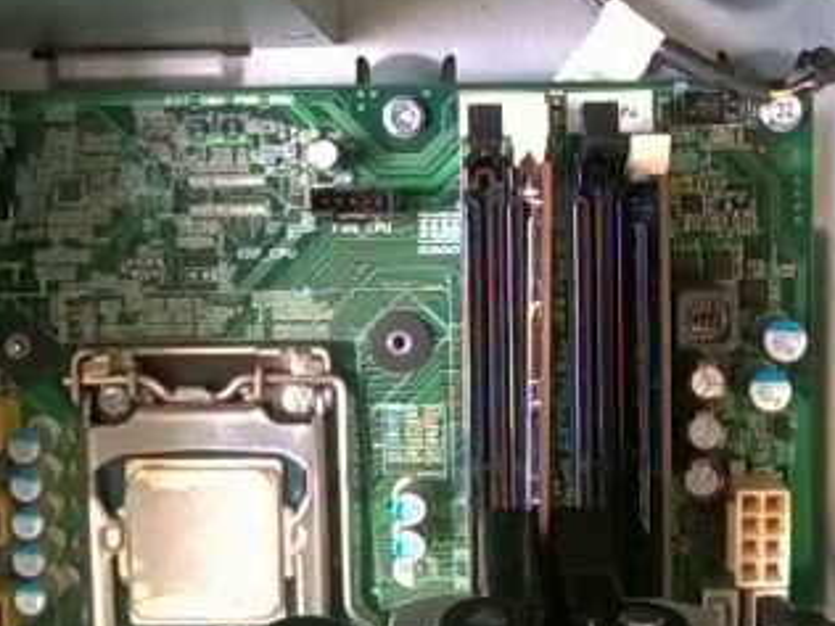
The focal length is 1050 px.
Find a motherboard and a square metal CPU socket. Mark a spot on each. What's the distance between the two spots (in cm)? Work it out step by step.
Motherboard: at (22, 394), depth ≈ 20.3 cm
Square metal CPU socket: at (186, 508), depth ≈ 20.0 cm
Gap in the image plane ≈ 3.9 cm
Depth gap = 20.3 - 20.0 = 0.3 cm
Distance = √(gap in the image plane² + depth gap²) = √(3.9² + 0.3²) = 3.9 cm
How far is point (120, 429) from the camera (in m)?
0.200
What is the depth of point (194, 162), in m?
0.202
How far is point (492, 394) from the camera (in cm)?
18.6
